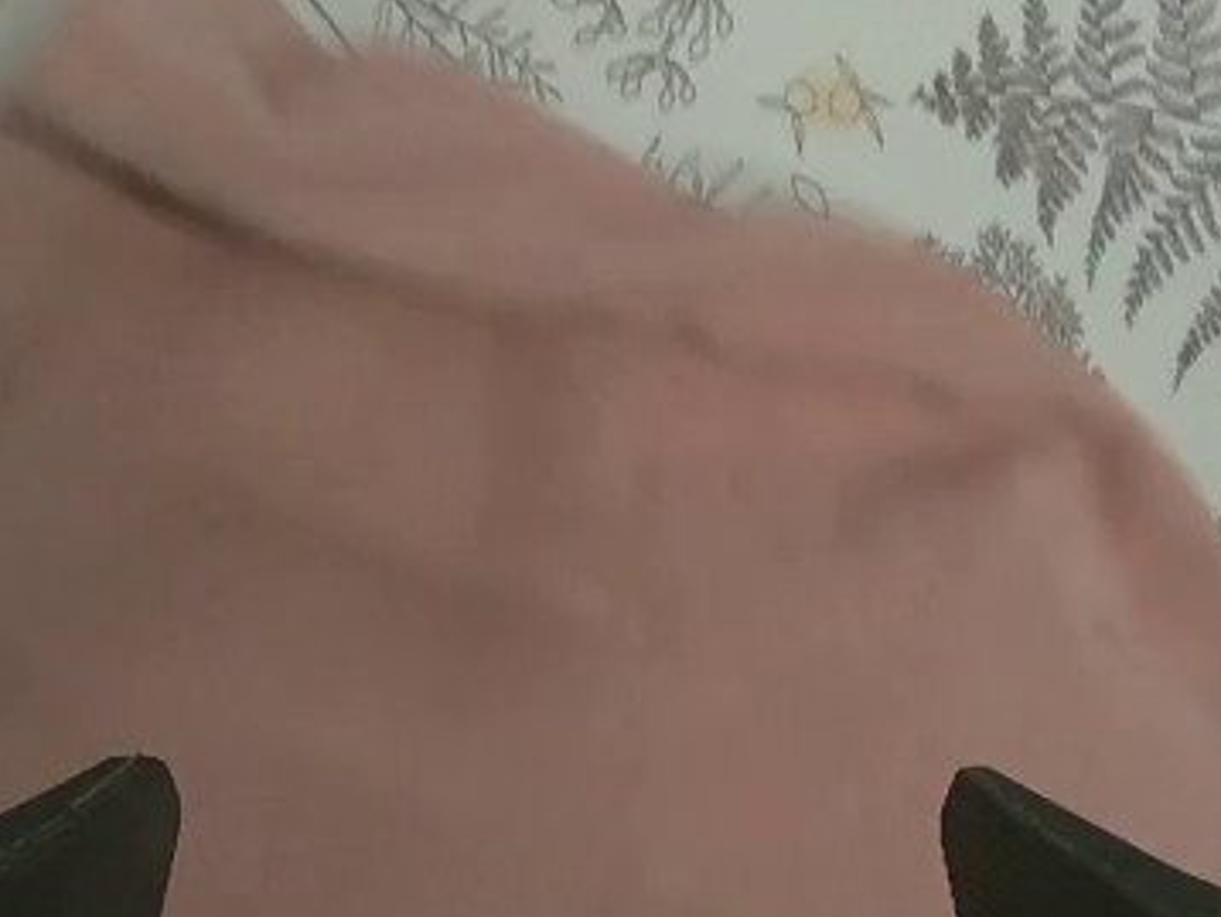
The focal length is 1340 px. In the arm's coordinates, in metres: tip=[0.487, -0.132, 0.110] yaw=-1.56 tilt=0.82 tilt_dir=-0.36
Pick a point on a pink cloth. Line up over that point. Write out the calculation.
Pink cloth: pixel (561, 550)
Where the gripper would land: (368, 678)
Error right in the image ≈ 0.034 m
Error up in the image ≈ 0.022 m
Image right, in the arm's axes = (cos(yaw), sin(yaw)) = (cos(-1.56), sin(-1.56)) = (0.011, -1.000)
Image up, in the arm's axes = (-sin(yaw), cos(yaw)) = (1.000, 0.011)
Move = error right × image right + error up × image up = 0.034 × (0.011, -1.000) + 0.022 × (1.000, 0.011) = (0.022, -0.034) m
New position = tip + move = (0.487, -0.132) + (0.022, -0.034) = (0.509, -0.166) m
Length of the move = √(0.022² + (-0.034)²) = 0.040 m
Lined up to begin with (within 0.02 m)? 0.040 ≥ 0.02, so no
